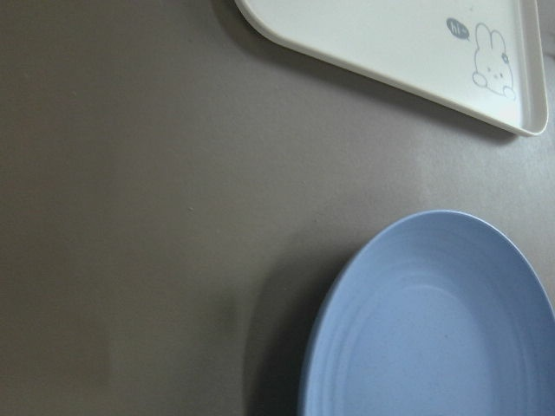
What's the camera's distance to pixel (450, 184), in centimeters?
around 29.7cm

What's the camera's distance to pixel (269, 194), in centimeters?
around 22.1cm

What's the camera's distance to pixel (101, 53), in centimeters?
around 18.8cm

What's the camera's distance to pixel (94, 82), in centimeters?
around 18.5cm

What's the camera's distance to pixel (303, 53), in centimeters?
around 24.3cm

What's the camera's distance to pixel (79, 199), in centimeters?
around 17.4cm

